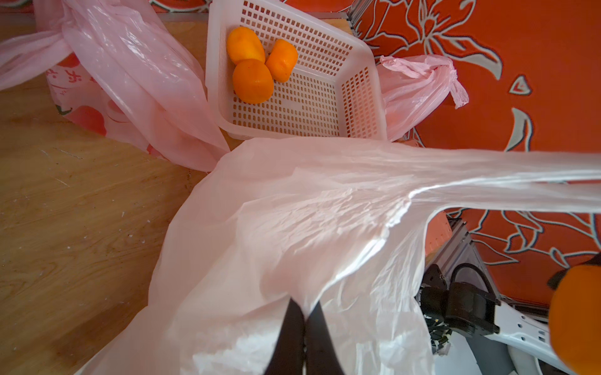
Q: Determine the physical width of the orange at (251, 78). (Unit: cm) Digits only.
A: 7.1
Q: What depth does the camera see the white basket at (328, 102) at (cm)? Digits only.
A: 53.4
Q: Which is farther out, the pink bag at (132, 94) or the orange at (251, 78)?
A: orange
